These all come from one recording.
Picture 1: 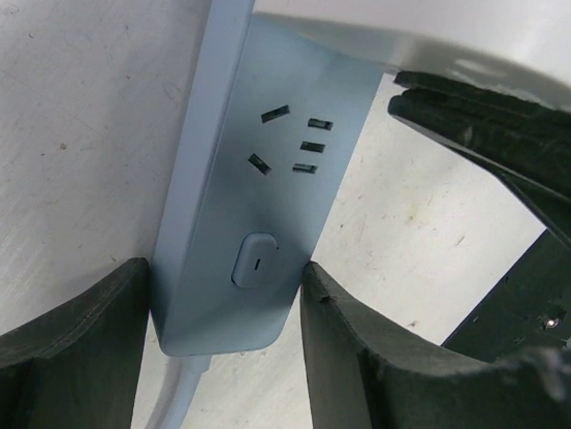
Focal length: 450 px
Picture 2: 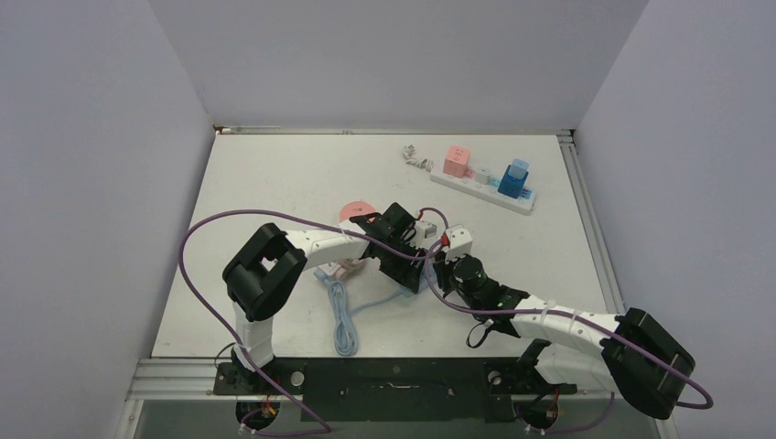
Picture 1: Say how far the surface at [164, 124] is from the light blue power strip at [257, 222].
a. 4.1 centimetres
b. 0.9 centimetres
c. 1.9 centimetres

a

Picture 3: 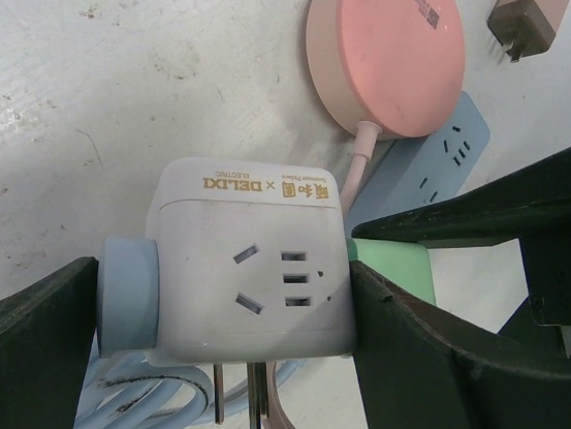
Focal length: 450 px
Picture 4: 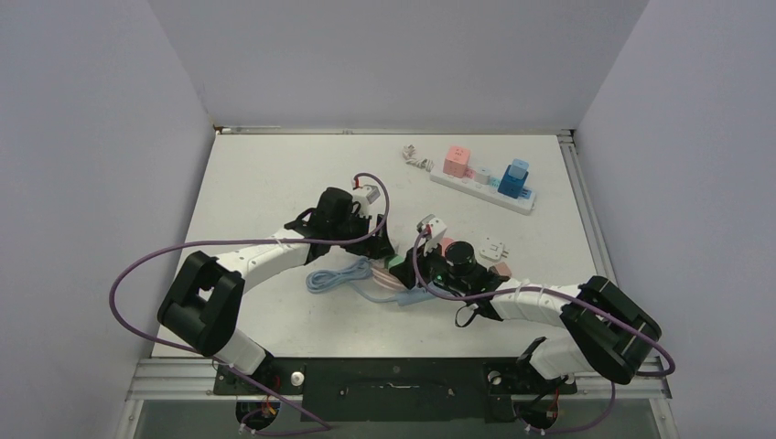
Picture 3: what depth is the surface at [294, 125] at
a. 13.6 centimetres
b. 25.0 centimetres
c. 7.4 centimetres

b

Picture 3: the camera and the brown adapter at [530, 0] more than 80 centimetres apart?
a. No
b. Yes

a

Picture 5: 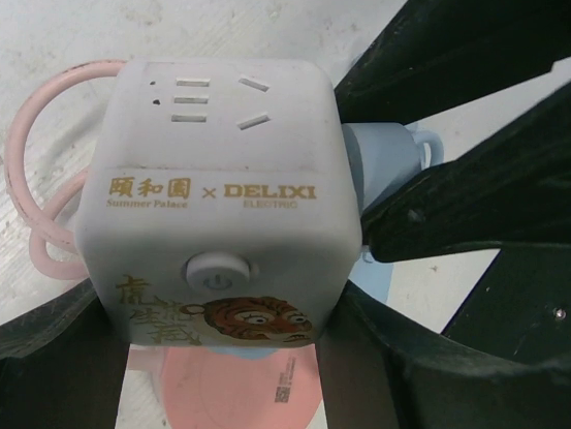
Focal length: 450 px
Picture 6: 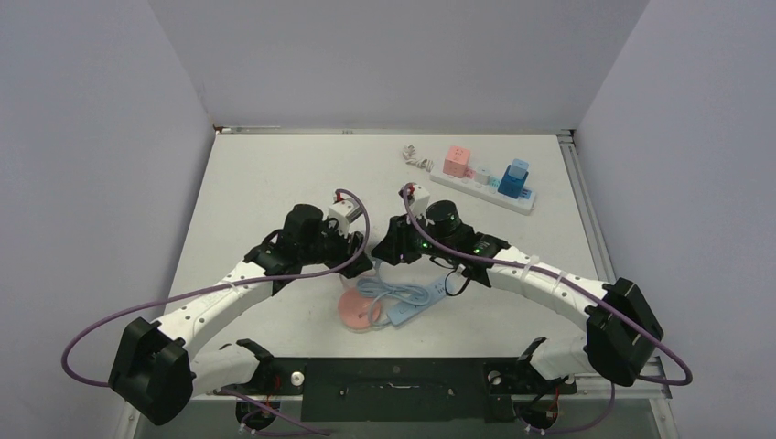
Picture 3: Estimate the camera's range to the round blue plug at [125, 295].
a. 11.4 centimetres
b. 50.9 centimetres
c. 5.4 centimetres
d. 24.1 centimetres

a

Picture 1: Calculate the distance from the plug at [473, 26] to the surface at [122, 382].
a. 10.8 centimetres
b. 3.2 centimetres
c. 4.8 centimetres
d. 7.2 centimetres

a

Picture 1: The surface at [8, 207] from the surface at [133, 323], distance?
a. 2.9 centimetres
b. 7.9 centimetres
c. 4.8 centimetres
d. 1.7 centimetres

c

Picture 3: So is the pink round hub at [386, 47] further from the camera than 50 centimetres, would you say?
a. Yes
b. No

b

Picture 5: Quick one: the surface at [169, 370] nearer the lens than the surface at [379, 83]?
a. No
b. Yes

a

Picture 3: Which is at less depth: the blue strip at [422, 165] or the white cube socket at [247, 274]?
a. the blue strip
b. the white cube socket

b

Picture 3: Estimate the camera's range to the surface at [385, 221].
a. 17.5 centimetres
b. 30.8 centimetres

a

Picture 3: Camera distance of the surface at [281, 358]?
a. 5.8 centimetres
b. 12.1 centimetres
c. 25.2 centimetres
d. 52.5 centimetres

b

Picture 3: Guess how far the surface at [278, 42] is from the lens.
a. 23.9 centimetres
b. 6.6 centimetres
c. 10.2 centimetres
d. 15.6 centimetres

a

